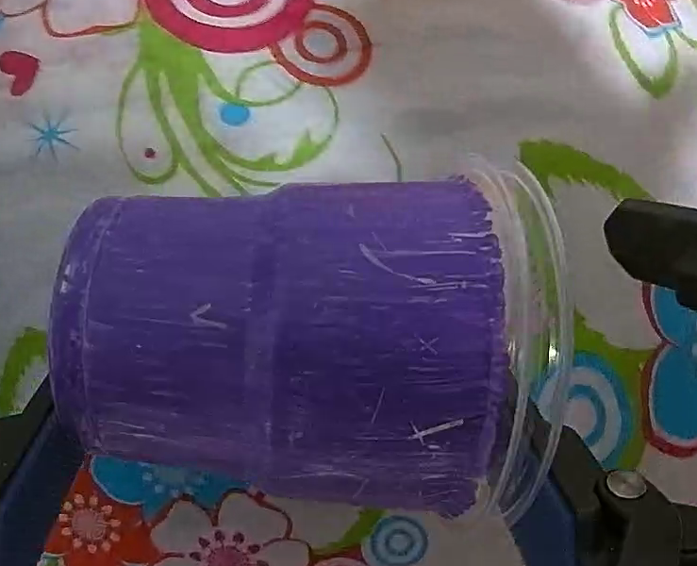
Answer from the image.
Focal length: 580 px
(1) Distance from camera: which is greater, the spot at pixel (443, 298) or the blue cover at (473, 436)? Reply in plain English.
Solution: I don't see a blue cover.
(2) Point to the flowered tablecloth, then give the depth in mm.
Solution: (424, 40), 175 mm
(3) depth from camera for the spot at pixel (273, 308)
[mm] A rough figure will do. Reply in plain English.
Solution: The spot at pixel (273, 308) has a depth from the camera of 86 mm.
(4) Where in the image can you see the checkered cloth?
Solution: I don't see the checkered cloth anywhere in the frame.
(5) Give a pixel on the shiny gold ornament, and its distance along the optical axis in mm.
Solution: This photo doesn't show any shiny gold ornament.
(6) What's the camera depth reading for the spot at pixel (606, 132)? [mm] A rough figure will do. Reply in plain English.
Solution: The spot at pixel (606, 132) appears at a camera distance of 182 mm.
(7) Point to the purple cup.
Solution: (283, 341)
